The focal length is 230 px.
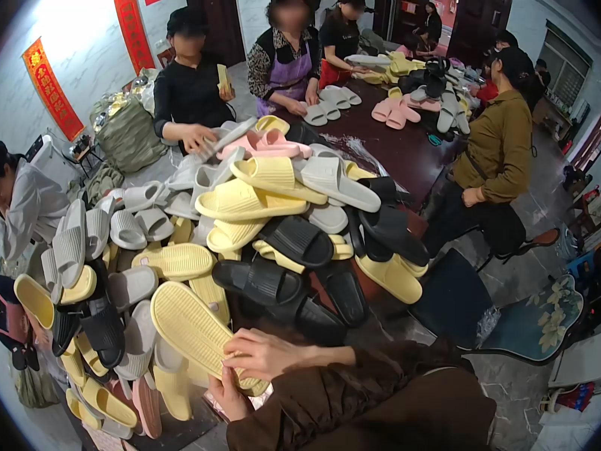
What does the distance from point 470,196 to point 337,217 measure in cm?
61.9

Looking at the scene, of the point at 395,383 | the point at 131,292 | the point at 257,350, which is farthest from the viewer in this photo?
the point at 131,292

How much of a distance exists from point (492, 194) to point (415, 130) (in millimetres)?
809

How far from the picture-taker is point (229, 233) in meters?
0.548

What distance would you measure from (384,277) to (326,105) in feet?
3.482

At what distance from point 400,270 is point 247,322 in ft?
1.615

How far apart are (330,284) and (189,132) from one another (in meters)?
0.620

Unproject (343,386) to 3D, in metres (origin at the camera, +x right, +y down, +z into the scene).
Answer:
(0.051, 0.198, 0.229)

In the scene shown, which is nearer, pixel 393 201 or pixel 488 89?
pixel 393 201

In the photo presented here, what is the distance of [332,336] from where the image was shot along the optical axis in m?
0.602

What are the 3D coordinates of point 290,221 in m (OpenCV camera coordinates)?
(-0.022, -0.009, 0.539)

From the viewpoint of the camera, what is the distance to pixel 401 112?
1.177 metres

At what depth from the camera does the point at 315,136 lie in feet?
2.808

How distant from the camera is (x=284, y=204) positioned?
554 mm

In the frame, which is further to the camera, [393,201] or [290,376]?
[393,201]

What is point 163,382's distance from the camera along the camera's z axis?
44.7 cm

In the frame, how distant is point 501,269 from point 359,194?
72.47 inches

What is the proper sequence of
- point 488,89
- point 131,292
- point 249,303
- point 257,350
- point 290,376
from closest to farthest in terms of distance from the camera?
point 290,376
point 257,350
point 131,292
point 249,303
point 488,89

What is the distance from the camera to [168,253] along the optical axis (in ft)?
1.948

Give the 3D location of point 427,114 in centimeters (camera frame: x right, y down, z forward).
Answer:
(80.8, -71.0, 118.6)

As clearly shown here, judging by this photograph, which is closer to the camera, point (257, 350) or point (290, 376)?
point (290, 376)

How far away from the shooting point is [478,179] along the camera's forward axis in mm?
746

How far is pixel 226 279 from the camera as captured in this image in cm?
63.8
